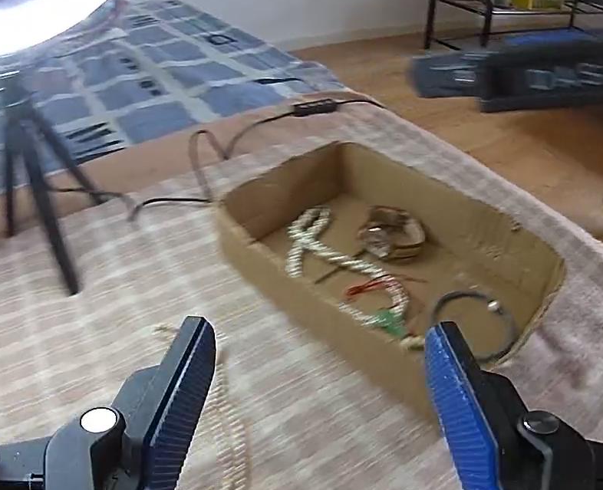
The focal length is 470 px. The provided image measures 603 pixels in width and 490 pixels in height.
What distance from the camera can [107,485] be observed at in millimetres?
71

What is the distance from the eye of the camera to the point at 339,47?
1.910m

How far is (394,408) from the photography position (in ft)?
1.037

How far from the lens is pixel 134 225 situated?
1.528 feet

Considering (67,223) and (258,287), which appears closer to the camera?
(258,287)

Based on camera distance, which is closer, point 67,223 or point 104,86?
point 67,223

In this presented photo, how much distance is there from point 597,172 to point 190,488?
136.3 cm

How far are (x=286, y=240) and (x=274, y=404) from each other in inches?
6.70

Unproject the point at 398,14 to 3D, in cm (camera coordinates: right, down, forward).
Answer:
(46.4, -110.0, 204.5)

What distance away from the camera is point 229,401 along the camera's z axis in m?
0.320

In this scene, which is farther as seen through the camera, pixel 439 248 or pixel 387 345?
pixel 439 248

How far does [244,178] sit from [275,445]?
1.046 feet

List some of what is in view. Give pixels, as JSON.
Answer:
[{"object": "pale bead strand", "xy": [235, 439]}]

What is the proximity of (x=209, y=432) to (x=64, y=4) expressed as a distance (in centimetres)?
34.1

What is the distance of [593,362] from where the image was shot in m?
0.332

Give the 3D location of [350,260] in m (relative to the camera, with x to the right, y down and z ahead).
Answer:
(0.043, 0.013, 0.414)

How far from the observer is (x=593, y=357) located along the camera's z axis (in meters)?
0.336

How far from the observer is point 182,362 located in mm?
105
